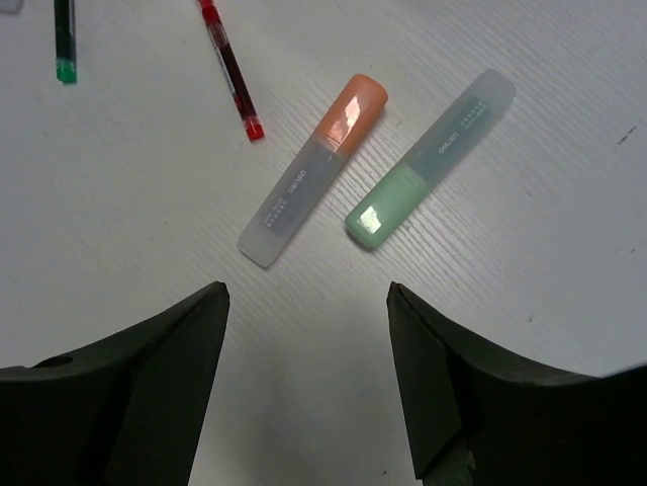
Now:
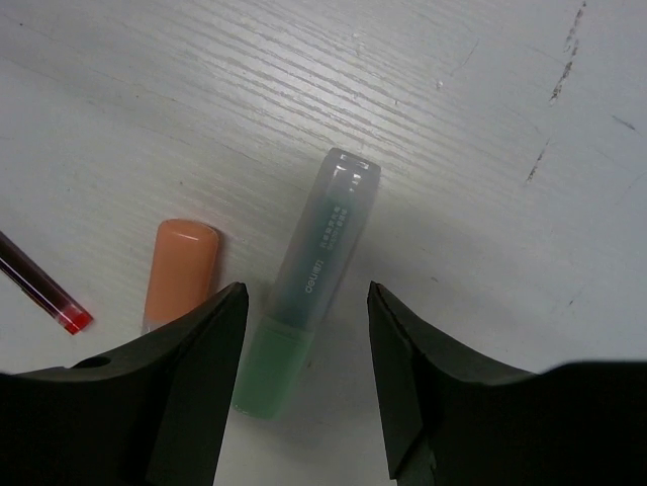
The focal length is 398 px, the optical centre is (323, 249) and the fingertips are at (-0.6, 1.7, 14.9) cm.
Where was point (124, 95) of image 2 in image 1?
out of view
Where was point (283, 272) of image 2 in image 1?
[427, 135]
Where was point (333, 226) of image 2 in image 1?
[473, 113]
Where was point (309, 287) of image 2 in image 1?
[442, 149]
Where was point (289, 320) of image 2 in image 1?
[419, 168]
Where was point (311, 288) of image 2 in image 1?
[444, 150]
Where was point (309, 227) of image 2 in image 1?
[456, 110]
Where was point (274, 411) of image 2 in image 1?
[380, 243]
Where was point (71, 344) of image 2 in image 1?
[238, 151]
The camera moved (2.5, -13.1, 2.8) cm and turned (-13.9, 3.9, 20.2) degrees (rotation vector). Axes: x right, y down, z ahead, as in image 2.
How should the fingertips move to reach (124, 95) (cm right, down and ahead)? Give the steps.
Match in image 1: out of view, so can't triangulate
Depth by eye ≈ 15.7 cm
Right of the camera ≈ -8.0 cm
Down from the camera ≈ -6.1 cm
From the fingertips = (right, down, depth) - fingertips = (-8.0, -6.1, 15.7) - (-0.6, 1.7, 14.9) = (-7.4, -7.8, 0.8) cm
Between the fingers? no
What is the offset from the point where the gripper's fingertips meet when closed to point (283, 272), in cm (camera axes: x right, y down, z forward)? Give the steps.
Match in image 1: (427, 135)
Lens distortion: small
With the camera's turn undone = (427, 135) rotated by (13.9, -3.9, -20.2) degrees = (341, -4)
Disparity in y = -4 - 272 = -276 px
Pixels from centre = -4 - 249 = -253 px
Depth = (focal length · move down - pixels from centre · move ahead) / disparity = (398 · (-13.1) - (-253) · 2.8) / (-276) = (-5213.8 - (-708.4)) / (-276) = -4505.4 / (-276) = 16.3 cm
Right of the camera = (x - centre x) · depth / focal length = (283 - 323) · 16.3 / 398 = -1.6 cm
Down from the camera = (y - centre y) · depth / focal length = (272 - 249) · 16.3 / 398 = 0.9 cm
From the fingertips = (right, down, depth) - fingertips = (-1.6, 0.9, 16.3) - (-0.6, 1.7, 14.9) = (-1.0, -0.8, 1.4) cm
Between the fingers? maybe
